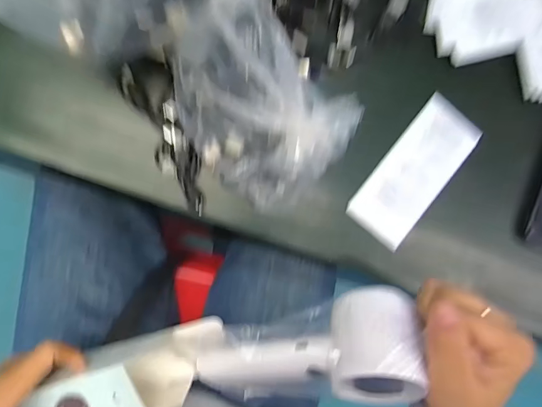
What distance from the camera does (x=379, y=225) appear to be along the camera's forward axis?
1.045 feet

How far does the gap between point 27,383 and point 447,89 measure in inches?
16.81

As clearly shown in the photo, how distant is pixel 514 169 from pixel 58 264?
0.50 m

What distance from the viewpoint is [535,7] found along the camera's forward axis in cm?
31.3

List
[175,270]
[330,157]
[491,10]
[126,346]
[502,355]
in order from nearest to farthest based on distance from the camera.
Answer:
[502,355] → [330,157] → [491,10] → [126,346] → [175,270]

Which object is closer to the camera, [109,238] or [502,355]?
[502,355]

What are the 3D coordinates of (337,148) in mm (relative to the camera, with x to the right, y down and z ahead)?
(44, -36, 255)

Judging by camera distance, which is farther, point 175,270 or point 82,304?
point 175,270

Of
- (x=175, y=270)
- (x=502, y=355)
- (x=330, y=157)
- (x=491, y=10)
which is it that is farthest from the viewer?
(x=175, y=270)

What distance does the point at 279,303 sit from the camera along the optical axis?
1.476 feet

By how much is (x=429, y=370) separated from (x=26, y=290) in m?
0.47

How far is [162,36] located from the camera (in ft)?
0.86

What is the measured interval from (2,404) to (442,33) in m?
0.45

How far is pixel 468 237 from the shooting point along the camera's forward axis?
337mm

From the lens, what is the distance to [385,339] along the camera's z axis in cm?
21.7

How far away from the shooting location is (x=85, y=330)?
425 millimetres

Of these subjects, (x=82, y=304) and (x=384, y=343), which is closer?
(x=384, y=343)

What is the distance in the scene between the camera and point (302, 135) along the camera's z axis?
252 millimetres

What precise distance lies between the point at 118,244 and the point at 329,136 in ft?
1.18

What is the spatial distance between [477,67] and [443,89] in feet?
0.10

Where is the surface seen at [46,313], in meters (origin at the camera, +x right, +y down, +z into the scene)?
(-0.262, 0.129, 0.443)

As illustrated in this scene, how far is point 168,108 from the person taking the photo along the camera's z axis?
0.28 meters

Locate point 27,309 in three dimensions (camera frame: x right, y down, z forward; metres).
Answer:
(-0.293, 0.128, 0.458)
